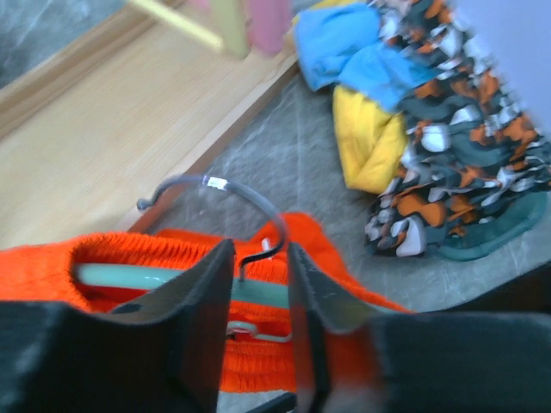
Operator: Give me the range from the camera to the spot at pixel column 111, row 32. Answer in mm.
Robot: About 473 mm from the camera.
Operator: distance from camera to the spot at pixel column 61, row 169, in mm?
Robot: Its depth is about 438 mm.
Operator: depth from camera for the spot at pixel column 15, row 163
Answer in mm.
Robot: Depth: 428 mm.
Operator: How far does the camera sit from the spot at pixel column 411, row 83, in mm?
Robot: It's about 439 mm away.
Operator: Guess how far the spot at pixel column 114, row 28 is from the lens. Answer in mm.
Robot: Around 474 mm.
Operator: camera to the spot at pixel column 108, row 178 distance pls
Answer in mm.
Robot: About 447 mm.
